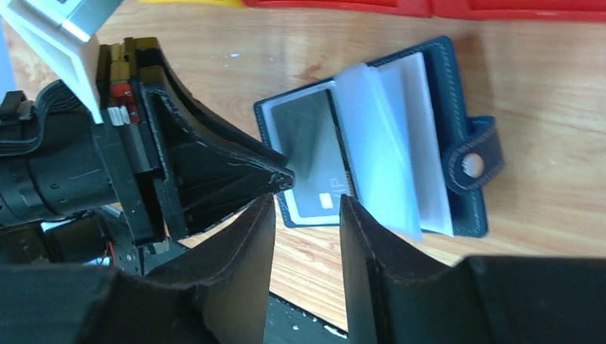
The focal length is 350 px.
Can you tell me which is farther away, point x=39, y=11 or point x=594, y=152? point x=594, y=152
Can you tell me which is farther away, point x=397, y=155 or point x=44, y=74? point x=44, y=74
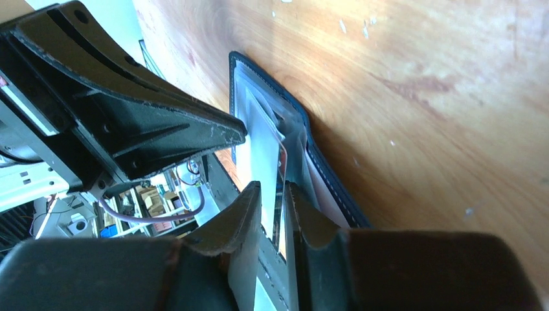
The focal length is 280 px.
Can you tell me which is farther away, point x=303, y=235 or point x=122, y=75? point x=122, y=75
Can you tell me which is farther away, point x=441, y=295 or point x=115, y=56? point x=115, y=56
